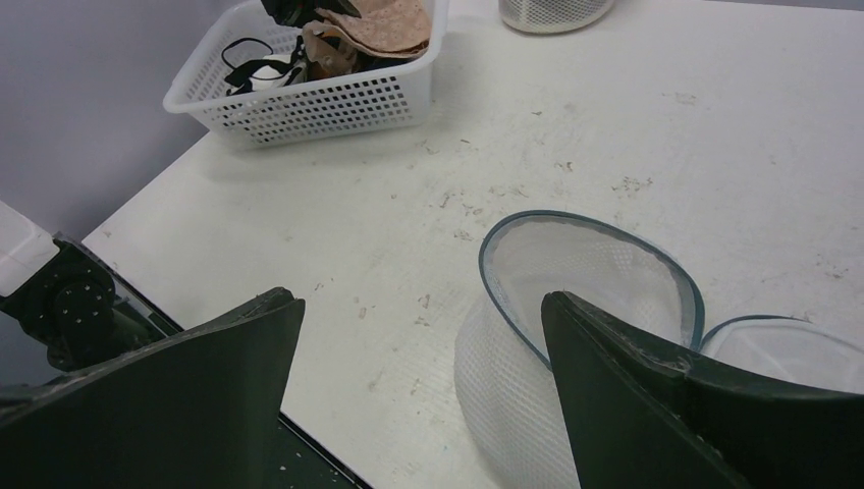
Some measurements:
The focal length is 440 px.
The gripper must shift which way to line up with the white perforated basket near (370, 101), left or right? left
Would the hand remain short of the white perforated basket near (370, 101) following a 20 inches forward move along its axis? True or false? False
